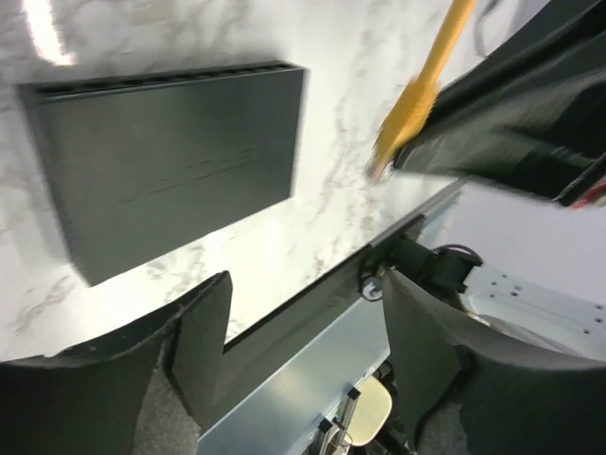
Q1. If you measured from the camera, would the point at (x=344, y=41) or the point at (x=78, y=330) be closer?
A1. The point at (x=78, y=330)

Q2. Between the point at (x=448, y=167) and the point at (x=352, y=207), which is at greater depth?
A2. The point at (x=352, y=207)

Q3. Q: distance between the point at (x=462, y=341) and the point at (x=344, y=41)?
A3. 0.283 m

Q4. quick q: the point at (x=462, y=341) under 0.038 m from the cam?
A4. Nope

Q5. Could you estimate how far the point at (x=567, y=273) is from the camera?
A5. 0.753 m

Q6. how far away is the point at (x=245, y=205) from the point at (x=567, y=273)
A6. 0.765 m

